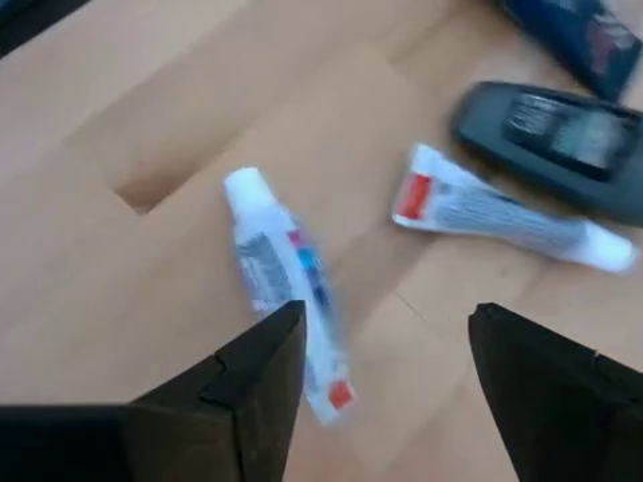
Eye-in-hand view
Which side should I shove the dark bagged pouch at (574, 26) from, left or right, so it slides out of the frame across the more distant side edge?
right
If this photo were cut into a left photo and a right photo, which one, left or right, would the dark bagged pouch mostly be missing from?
left
